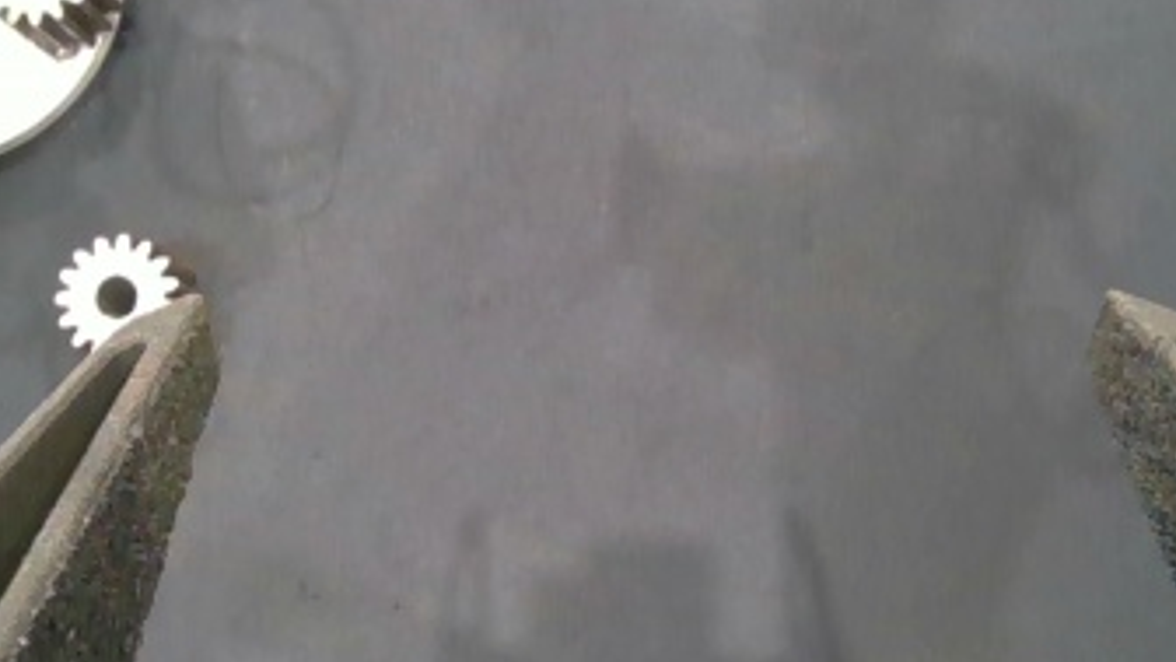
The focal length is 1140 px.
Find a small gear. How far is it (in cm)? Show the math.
Location: (117, 281)
Opposite edges: (60, 315), (155, 257)
Span in pixels = √((155 − 60)² + (315 − 257)²) = 111 px
Real span ≈ 3.7 cm
Distance from the camera = focal length × real span / span in pixels = 1140 × 3.7 / 111 = 38.0 cm
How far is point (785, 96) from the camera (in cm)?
39.0
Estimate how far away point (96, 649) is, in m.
0.095
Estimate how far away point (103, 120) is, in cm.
40.6
